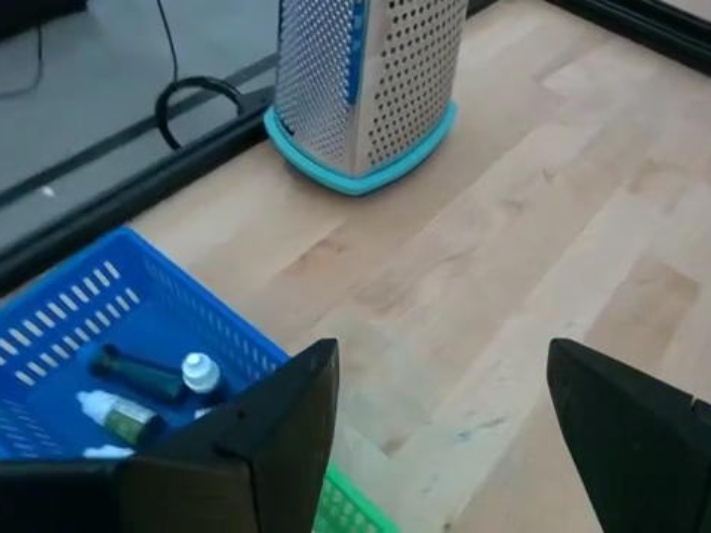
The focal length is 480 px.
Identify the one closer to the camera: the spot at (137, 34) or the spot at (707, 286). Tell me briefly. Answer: The spot at (707, 286) is closest.
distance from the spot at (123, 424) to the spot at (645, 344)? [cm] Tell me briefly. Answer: About 32.6 centimetres.
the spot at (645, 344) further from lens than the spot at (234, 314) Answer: yep
